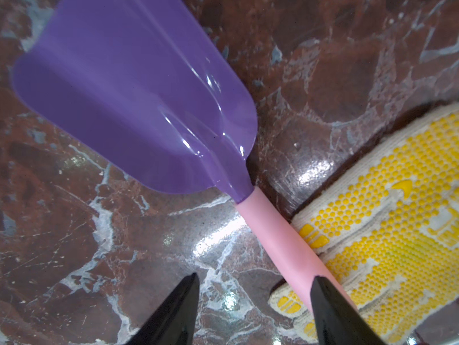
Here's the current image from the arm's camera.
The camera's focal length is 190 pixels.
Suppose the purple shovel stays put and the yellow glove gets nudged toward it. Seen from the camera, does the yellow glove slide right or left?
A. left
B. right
A
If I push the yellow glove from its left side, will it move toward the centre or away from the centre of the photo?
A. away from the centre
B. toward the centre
A
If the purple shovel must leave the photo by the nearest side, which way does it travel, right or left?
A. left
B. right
A
